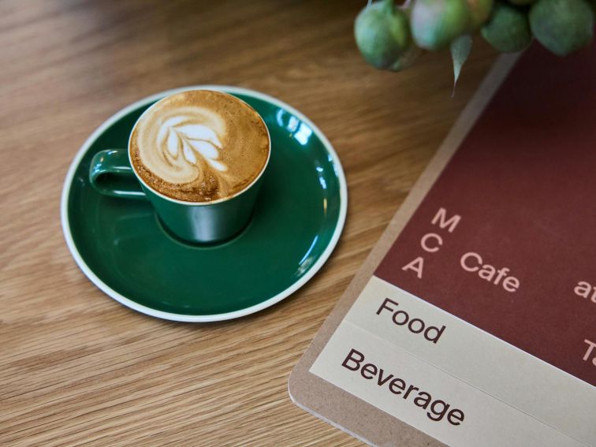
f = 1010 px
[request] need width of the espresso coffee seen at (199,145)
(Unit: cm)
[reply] Side to side, the width of the espresso coffee seen at (199,145) is about 6.7 cm.
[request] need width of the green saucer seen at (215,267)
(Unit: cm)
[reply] Side to side, the width of the green saucer seen at (215,267) is about 14.0 cm.
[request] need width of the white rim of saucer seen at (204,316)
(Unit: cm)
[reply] Side to side, the width of the white rim of saucer seen at (204,316) is about 13.9 cm.
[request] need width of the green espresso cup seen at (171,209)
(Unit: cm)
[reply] Side to side, the width of the green espresso cup seen at (171,209) is about 7.1 cm.
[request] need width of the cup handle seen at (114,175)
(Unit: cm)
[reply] Side to side, the width of the cup handle seen at (114,175) is about 2.5 cm.
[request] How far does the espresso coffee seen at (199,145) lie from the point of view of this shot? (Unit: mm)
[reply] The distance between the lens and the espresso coffee seen at (199,145) is 480 mm.
